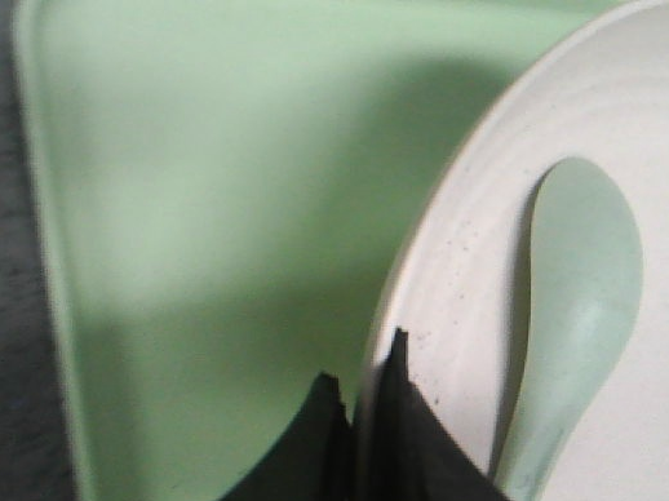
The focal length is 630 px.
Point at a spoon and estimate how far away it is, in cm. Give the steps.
Pixel: (586, 264)
Endpoints: (554, 460), (599, 169)
Span in pixels = sqrt((599 - 554)**2 + (460 - 169)**2) = 294 px
Physical span ~ 8.8 cm
Distance = focal length * physical span / span in pixels = 630 * 8.8 / 294 = 18.9 cm
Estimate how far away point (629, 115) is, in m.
0.190
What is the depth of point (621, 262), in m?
0.195
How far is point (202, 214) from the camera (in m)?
0.193
